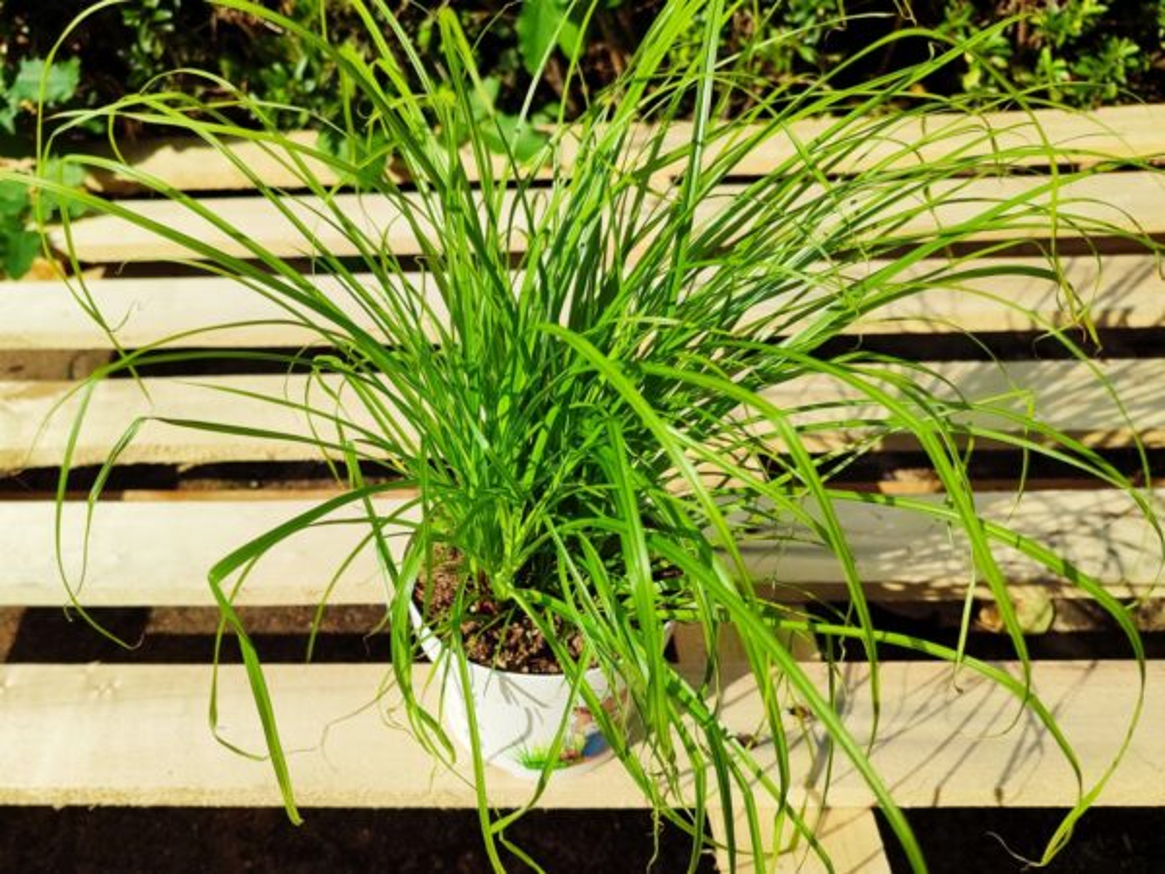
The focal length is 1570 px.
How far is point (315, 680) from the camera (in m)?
0.875
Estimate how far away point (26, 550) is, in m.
0.945
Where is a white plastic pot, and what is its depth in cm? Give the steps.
Position in the image: (521, 713)
Endpoints: (422, 647), (610, 750)
Size in the image = √((610 - 422)² + (750 - 647)²) = 214 px
Actual size ≈ 10.5 cm
Depth = focal length · actual size / size in the image = 1570 · 10.5 / 214 = 77.0 cm
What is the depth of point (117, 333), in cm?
110.2
